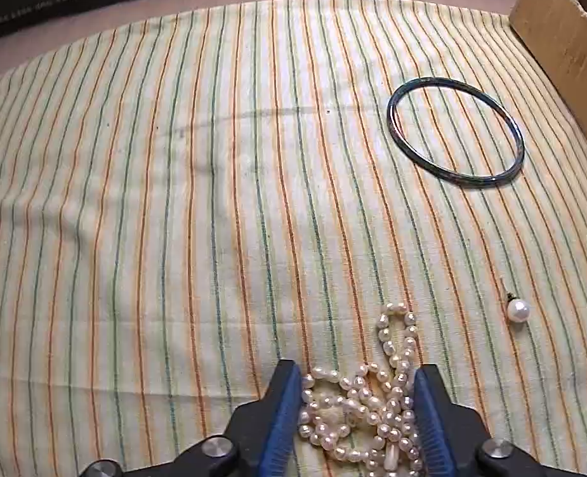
Measured in 3D, the distance from the point at x=543, y=370 to the point at x=268, y=470 is 110 mm.
From the viewpoint of this photo, the point at x=301, y=460 is 104 mm away.
In the depth comparison of the point at x=268, y=470 and the point at x=97, y=45, the closer one is the point at x=268, y=470.
Measured from the camera, the closer of the point at x=396, y=246 and the point at x=96, y=464 is the point at x=96, y=464.
